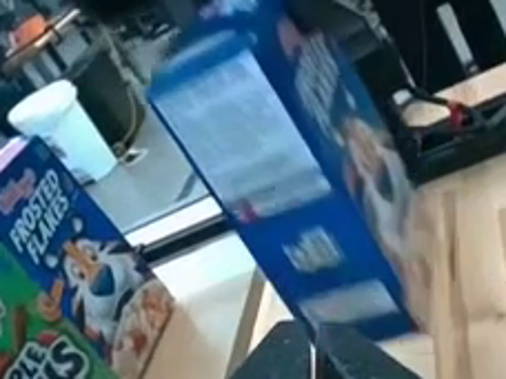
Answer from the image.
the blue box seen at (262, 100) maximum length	0.126 metres.
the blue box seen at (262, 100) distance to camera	0.213 metres.
